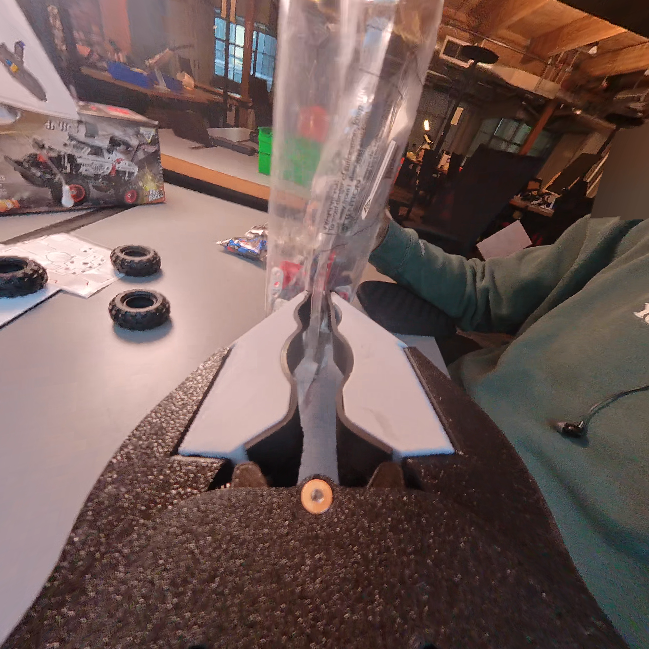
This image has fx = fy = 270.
What is the true 3D distance from the point at x=54, y=565 to the point at x=354, y=56? (in millimeters) Tell me briefly.
=> Estimated: 296 mm.
Which one is more distant from the lens: the point at x=354, y=56 or the point at x=54, y=565? Tell me briefly.
=> The point at x=54, y=565 is deeper.
Checking: how far is the point at x=229, y=427 from my camera right now? (in millimeters) Tell me briefly.
=> I'd say 69 mm.
How far into the scene is the point at x=49, y=531, counting from the camera? (in millimeters) Tell me briefly.
=> The depth is 161 mm.
Which is farther away in this picture, the point at x=553, y=363 or the point at x=112, y=517? Tell me briefly.
=> I'd go with the point at x=553, y=363.
